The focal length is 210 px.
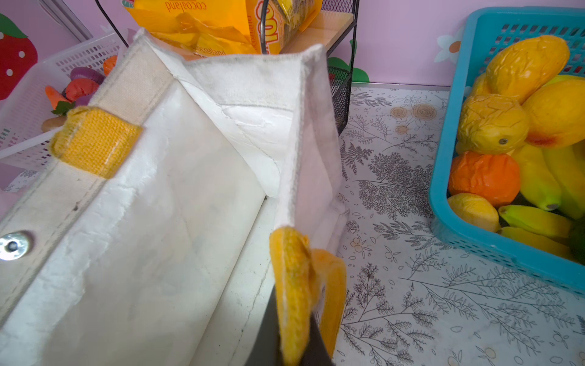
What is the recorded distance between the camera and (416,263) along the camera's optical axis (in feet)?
0.827

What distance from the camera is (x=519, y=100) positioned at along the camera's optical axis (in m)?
0.260

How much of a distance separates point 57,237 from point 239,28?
0.188 m

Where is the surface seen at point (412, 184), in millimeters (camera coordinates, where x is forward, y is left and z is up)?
(302, -182, -9)

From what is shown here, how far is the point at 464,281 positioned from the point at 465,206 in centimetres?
8.4

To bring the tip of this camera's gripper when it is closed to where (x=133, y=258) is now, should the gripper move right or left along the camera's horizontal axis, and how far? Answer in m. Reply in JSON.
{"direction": "left", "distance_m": 0.128}

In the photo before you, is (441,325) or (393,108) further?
(393,108)

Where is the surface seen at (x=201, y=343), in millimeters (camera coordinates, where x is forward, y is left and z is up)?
(245, 104, -185)

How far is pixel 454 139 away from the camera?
20.8 centimetres

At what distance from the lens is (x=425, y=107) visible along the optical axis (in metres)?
0.367

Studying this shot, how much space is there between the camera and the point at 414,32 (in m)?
0.354

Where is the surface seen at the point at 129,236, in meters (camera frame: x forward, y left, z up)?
(0.164, 0.128, -0.043)

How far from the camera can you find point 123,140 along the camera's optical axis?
15.1cm

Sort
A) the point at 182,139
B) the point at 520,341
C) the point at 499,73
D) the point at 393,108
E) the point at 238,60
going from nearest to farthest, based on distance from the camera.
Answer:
the point at 238,60
the point at 182,139
the point at 520,341
the point at 499,73
the point at 393,108

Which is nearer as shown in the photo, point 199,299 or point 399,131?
point 199,299

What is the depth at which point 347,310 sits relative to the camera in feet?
0.786

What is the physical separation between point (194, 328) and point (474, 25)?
520 mm

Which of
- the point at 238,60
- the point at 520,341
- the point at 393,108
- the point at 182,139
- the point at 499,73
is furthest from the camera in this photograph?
the point at 393,108

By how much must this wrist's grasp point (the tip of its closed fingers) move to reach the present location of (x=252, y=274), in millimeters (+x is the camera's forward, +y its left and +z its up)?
(176, 47, -68)

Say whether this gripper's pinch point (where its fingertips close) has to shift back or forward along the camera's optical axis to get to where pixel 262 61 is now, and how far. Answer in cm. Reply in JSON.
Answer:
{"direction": "forward", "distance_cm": 2.2}

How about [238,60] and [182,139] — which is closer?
[238,60]

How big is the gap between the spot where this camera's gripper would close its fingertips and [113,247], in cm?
14.7

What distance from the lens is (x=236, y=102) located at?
0.162 m

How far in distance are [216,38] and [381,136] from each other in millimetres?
285

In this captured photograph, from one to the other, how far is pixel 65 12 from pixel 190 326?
0.806 meters

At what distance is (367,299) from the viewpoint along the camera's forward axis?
0.242m

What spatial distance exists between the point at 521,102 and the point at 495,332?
0.258m
